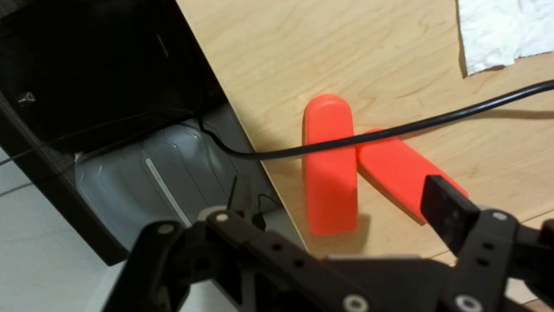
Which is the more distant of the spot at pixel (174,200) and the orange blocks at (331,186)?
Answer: The spot at pixel (174,200), by depth.
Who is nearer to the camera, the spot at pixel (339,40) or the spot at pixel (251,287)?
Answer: Should be the spot at pixel (251,287).
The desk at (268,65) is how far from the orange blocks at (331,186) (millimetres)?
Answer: Looks like 103 mm.
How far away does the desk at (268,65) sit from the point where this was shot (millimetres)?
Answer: The camera is 226 mm from the desk at (268,65).
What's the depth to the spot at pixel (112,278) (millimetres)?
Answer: That's 1033 mm.
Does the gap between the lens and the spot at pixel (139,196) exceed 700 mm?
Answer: Yes
